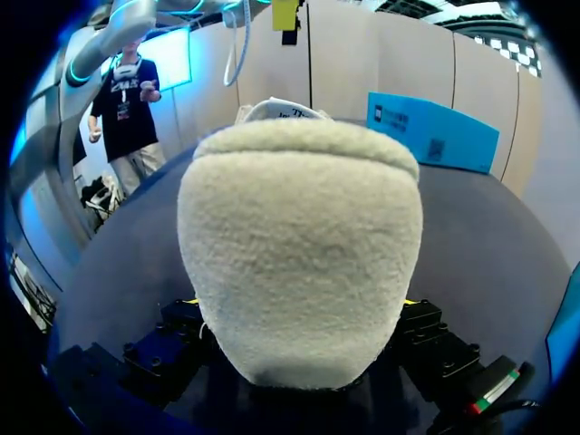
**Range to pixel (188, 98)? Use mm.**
1364 millimeters.

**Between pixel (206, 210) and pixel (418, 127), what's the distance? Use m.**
0.438 meters.

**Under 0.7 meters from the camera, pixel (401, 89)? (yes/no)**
No.

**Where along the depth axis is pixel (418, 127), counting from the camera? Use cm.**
31.9 centimeters.

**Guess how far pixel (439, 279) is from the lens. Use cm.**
13.4 centimeters.

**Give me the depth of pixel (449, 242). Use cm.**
16.7 centimeters.

